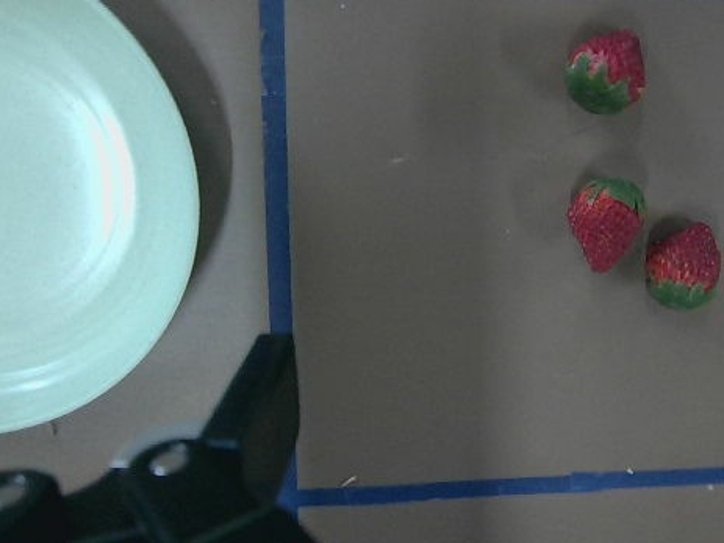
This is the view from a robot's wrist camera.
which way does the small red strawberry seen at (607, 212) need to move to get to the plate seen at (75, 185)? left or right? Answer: left
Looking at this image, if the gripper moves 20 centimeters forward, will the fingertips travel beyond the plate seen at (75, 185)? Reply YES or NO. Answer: YES
